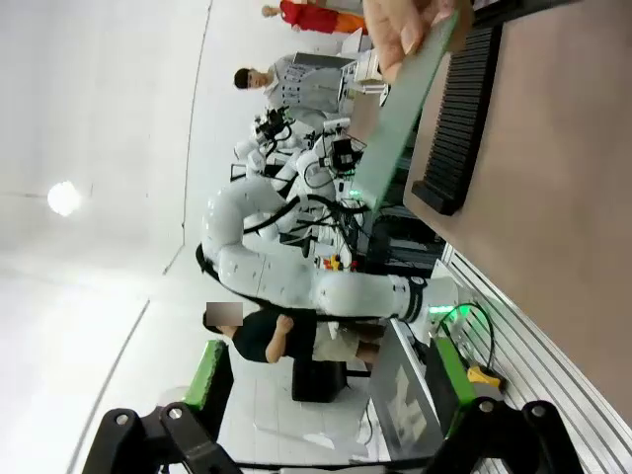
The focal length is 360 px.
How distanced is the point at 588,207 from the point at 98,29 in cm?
546.8

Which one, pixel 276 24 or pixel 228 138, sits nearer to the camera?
pixel 276 24

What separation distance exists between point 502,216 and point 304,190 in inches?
25.08

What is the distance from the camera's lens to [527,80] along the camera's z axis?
49.8 cm

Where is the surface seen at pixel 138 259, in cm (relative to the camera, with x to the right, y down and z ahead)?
(-256.1, 22.0, 466.0)

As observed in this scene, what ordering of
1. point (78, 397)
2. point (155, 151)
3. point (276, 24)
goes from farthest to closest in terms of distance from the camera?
point (155, 151) → point (276, 24) → point (78, 397)

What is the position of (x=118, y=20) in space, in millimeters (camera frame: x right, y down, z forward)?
(-2704, -3035, 3594)

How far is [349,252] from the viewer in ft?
6.78

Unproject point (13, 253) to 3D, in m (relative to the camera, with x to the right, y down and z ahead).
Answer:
(-4.594, 0.142, 3.957)

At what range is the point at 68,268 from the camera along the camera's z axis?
4.02m

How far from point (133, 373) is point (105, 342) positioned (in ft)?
1.84

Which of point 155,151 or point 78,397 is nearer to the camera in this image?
point 78,397

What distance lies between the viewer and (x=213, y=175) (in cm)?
497.4

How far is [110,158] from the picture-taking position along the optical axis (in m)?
4.47

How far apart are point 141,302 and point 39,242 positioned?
2.43 metres

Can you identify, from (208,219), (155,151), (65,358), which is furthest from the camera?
(155,151)

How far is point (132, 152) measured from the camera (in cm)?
452.2

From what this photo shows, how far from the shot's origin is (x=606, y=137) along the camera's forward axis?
13.31 inches

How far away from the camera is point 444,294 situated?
0.91m

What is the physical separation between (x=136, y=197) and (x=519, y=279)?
5329mm

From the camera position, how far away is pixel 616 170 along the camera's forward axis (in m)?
0.32

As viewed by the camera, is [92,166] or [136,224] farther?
[136,224]

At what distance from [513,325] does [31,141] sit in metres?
6.04
